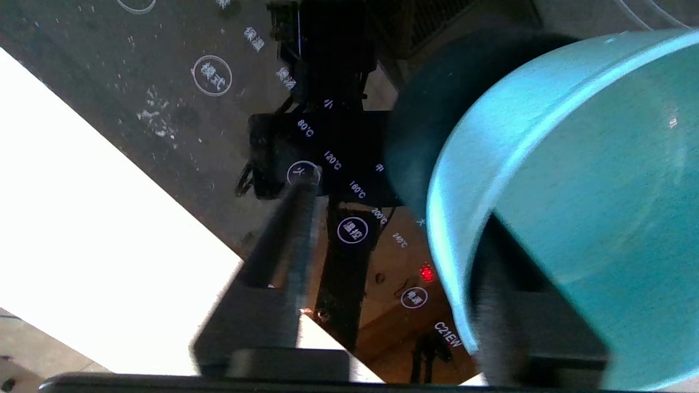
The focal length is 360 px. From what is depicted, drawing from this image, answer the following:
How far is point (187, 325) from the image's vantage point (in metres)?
0.174

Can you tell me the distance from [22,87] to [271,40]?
0.089 metres

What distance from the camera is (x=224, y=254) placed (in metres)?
0.158

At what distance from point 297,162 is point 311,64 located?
36 millimetres

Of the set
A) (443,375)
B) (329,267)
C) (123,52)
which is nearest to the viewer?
(123,52)

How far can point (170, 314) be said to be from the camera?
169mm

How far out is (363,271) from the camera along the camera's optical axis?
0.158m

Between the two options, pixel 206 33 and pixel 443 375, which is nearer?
pixel 206 33

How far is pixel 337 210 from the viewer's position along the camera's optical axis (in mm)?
144

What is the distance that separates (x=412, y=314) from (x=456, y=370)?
4.8cm

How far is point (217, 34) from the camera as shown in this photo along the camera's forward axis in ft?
0.382

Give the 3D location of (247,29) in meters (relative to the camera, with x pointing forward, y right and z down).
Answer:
(0.118, -0.035, -0.059)

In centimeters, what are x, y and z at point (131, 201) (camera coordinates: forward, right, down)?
(14.2, -9.0, -0.1)

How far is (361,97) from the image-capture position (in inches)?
5.03

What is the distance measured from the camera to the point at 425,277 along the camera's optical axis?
0.164 m

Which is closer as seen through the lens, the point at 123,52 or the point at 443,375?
the point at 123,52

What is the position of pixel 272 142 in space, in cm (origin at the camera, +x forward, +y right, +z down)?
(13.2, -3.0, -2.3)

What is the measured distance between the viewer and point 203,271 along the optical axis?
16.0cm

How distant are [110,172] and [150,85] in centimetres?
4.1

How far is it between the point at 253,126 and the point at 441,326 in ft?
0.430

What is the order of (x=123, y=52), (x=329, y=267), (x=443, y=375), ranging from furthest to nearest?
(x=443, y=375), (x=329, y=267), (x=123, y=52)

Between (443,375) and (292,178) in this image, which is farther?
(443,375)

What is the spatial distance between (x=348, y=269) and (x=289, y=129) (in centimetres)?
6.6
